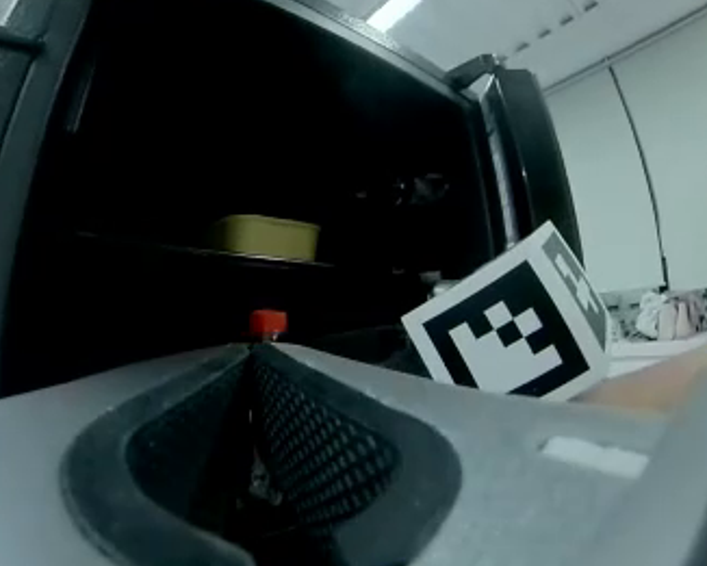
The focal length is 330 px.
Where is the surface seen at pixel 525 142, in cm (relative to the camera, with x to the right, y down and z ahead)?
(16.1, -11.4, 27.7)

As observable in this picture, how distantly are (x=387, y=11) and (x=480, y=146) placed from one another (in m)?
2.056

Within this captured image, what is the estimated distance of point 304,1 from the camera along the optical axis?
0.162m

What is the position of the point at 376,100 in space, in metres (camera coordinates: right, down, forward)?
(0.026, -0.149, 0.253)

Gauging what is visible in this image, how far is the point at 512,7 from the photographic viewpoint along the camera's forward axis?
2.058 meters

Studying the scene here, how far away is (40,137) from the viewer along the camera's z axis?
7.6 cm

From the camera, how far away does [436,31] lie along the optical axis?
91.31 inches

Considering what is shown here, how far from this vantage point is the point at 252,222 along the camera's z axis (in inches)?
11.79

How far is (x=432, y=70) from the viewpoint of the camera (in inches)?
10.15

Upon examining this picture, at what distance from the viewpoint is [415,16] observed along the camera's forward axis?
6.935ft

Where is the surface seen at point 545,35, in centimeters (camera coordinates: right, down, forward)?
(191.9, -201.6, 239.5)

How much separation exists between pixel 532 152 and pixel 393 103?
0.132 metres

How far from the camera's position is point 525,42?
8.178 feet

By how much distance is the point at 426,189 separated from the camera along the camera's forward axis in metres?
0.307

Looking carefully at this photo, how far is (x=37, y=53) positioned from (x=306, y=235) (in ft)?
0.922
